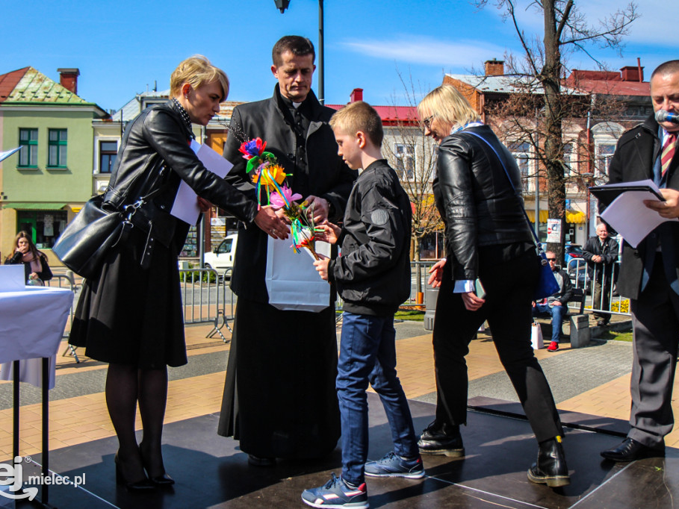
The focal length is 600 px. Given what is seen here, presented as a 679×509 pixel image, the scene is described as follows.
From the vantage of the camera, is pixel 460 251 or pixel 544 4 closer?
pixel 460 251

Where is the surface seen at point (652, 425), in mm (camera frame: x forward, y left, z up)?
(3278, -1726, -945)

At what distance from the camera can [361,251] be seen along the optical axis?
2.64m

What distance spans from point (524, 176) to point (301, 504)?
2156cm

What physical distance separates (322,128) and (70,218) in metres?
32.7

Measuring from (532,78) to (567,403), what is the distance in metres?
11.1

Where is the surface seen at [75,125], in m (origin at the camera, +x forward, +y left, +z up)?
(32.90, 14.61, 7.16)

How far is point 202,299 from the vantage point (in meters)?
9.86

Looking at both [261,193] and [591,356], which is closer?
[261,193]

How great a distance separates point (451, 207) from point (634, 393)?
158cm

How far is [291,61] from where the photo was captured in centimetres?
315

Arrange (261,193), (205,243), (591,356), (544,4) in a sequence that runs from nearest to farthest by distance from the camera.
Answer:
(261,193) → (591,356) → (544,4) → (205,243)

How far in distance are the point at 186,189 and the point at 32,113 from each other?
3437 centimetres

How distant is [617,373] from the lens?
7.01 metres

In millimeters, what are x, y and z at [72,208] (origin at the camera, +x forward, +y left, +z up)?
(32685, 14632, 2522)

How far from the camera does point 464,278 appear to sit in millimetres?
2909

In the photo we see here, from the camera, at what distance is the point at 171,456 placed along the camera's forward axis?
328cm

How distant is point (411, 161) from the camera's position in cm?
1890

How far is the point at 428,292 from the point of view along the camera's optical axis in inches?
415

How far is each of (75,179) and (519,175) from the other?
33.7m

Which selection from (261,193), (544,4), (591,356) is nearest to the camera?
(261,193)

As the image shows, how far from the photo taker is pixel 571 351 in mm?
8775

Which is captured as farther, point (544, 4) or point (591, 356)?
point (544, 4)
